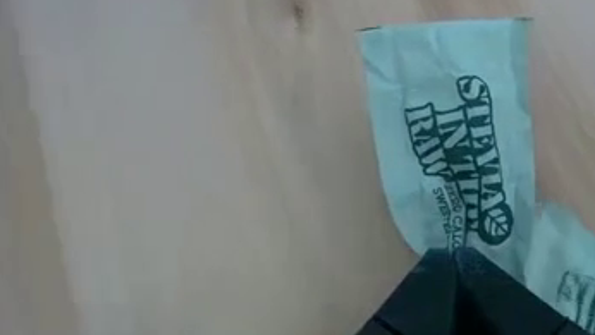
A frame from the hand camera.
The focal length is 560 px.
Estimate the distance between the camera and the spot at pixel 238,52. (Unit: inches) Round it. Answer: 5 inches
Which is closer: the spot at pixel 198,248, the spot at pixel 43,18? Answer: the spot at pixel 198,248
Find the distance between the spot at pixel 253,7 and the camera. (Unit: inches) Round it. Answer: 6 inches
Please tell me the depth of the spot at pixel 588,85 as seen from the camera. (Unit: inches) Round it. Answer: 5 inches
